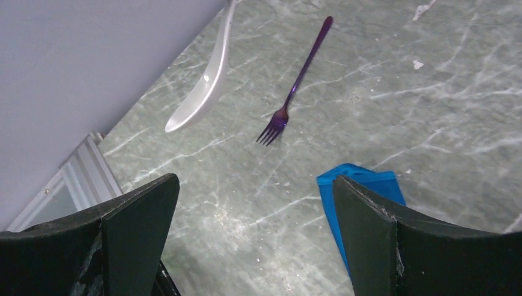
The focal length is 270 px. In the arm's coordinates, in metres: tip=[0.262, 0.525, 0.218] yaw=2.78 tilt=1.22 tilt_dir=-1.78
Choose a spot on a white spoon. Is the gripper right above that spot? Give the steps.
White spoon: pixel (202, 98)
Spot straight below the gripper: (324, 210)
Error right in the image ≈ -0.031 m
Error up in the image ≈ 0.050 m
Image right, in the arm's axes = (cos(yaw), sin(yaw)) = (cos(2.78), sin(2.78)) = (-0.935, 0.354)
Image up, in the arm's axes = (-sin(yaw), cos(yaw)) = (-0.354, -0.935)
Move = error right · image right + error up · image up = -0.031 · (-0.935, 0.354) + 0.050 · (-0.354, -0.935) = (0.011, -0.058) m
Target = tip + move = (0.262, 0.525) + (0.011, -0.058) = (0.273, 0.467) m
Distance to move = √(0.011² + (-0.058)²) = 0.059 m
Lined up (within 0.02 m)? 0.059 ≥ 0.02, so no
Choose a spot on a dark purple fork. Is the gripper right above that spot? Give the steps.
Dark purple fork: pixel (277, 123)
Spot straight below the gripper: (324, 210)
Error right in the image ≈ -0.056 m
Error up in the image ≈ 0.120 m
Image right, in the arm's axes = (cos(yaw), sin(yaw)) = (cos(2.78), sin(2.78)) = (-0.935, 0.354)
Image up, in the arm's axes = (-sin(yaw), cos(yaw)) = (-0.354, -0.935)
Move = error right · image right + error up · image up = -0.056 · (-0.935, 0.354) + 0.120 · (-0.354, -0.935) = (0.010, -0.132) m
Target = tip + move = (0.262, 0.525) + (0.010, -0.132) = (0.272, 0.393) m
Distance to move = √(0.010² + (-0.132)²) = 0.132 m
Lined up (within 0.02 m)? 0.132 ≥ 0.02, so no
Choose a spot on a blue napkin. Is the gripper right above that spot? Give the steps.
Blue napkin: pixel (379, 182)
Spot straight below the gripper: (324, 210)
Error right in the image ≈ 0.065 m
Error up in the image ≈ 0.025 m
Image right, in the arm's axes = (cos(yaw), sin(yaw)) = (cos(2.78), sin(2.78)) = (-0.935, 0.354)
Image up, in the arm's axes = (-sin(yaw), cos(yaw)) = (-0.354, -0.935)
Move = error right · image right + error up · image up = 0.065 · (-0.935, 0.354) + 0.025 · (-0.354, -0.935) = (-0.070, 0.000) m
Target = tip + move = (0.262, 0.525) + (-0.070, 0.000) = (0.192, 0.525) m
Distance to move = √((-0.070)² + 0.000²) = 0.070 m
Lined up (within 0.02 m)? 0.070 ≥ 0.02, so no
